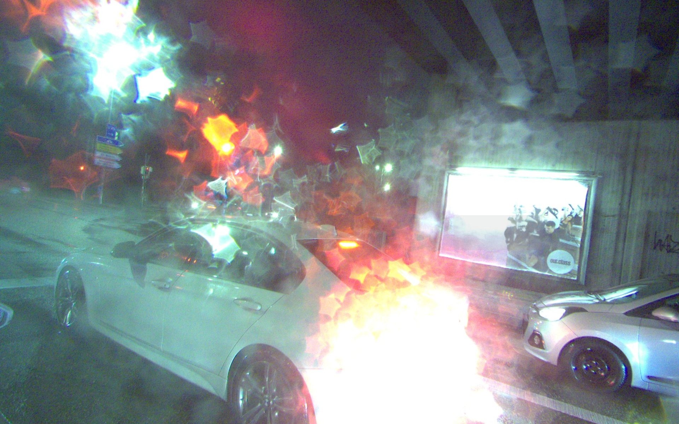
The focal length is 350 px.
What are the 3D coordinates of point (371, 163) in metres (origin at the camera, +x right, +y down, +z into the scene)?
(3.17, -5.78, 36.08)

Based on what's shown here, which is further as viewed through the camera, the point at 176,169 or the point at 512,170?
the point at 176,169

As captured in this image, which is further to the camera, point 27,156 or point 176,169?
point 27,156

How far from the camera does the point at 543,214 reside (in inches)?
376

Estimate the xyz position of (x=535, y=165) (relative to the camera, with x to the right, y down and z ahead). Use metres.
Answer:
(5.45, -1.51, 9.78)

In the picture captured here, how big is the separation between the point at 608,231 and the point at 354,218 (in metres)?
10.4

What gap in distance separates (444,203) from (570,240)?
3.43 m

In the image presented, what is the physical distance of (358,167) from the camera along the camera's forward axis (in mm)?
37301

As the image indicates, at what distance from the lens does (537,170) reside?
9181 millimetres

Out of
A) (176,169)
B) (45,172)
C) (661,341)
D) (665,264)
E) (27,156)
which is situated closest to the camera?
(661,341)

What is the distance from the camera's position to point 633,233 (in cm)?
869

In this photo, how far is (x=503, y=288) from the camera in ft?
31.5

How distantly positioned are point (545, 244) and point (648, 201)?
2.45 meters

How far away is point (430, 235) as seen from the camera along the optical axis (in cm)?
1113

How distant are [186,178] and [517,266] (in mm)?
50291

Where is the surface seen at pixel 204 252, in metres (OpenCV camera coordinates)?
(-1.52, 0.33, 3.88)

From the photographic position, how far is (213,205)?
83.6ft

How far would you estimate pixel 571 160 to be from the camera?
368 inches

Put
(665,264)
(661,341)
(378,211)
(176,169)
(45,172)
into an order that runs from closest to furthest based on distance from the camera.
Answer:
(661,341)
(665,264)
(378,211)
(176,169)
(45,172)

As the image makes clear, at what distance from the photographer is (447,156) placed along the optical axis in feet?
36.0

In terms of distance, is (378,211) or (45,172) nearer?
(378,211)

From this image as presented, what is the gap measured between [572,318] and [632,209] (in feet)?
21.9

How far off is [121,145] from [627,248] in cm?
2882
